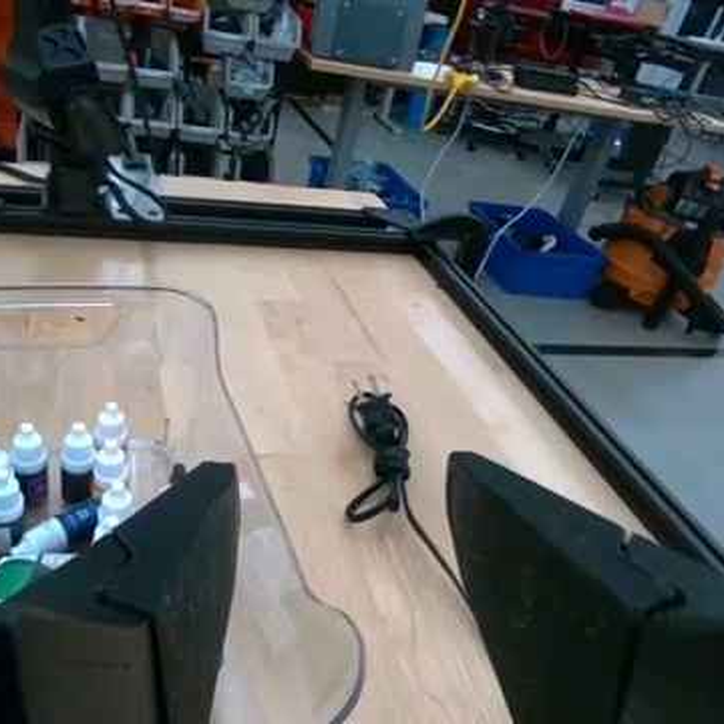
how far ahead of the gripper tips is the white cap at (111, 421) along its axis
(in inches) 8.9 inches
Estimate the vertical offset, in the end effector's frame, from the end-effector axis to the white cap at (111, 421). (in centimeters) Down 9.5 centimeters
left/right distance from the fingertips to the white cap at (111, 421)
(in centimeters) Left 10.3 centimeters
